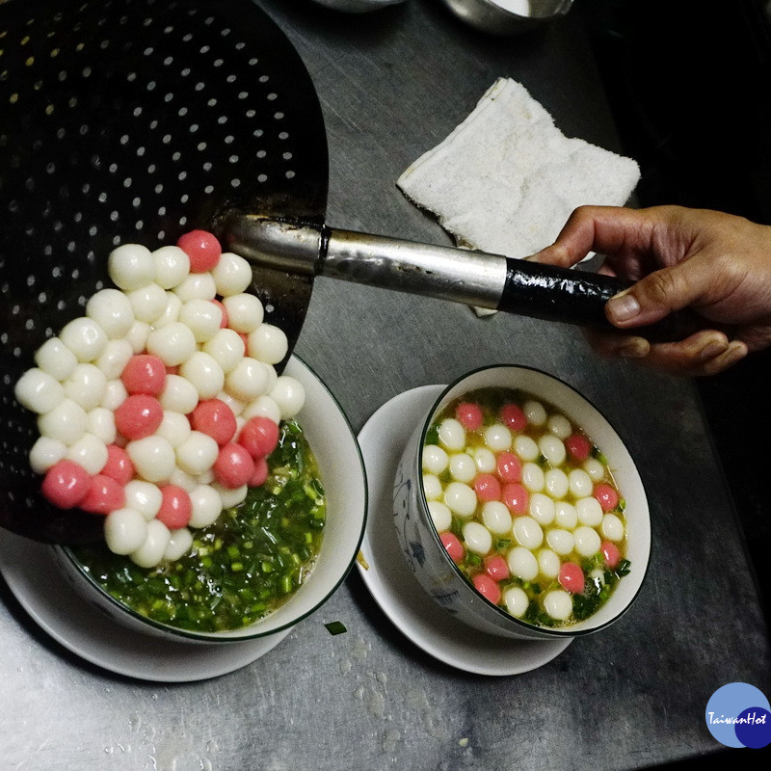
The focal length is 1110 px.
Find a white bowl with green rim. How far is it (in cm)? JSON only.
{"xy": [332, 544], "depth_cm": 58.8}
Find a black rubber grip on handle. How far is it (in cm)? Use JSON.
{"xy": [579, 300], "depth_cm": 61.4}
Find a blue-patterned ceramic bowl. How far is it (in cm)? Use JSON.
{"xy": [442, 564], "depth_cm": 59.0}
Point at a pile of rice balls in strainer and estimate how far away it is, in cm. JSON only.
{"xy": [159, 396], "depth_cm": 54.8}
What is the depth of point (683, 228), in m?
0.72
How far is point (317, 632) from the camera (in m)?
0.64
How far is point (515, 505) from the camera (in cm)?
67.0
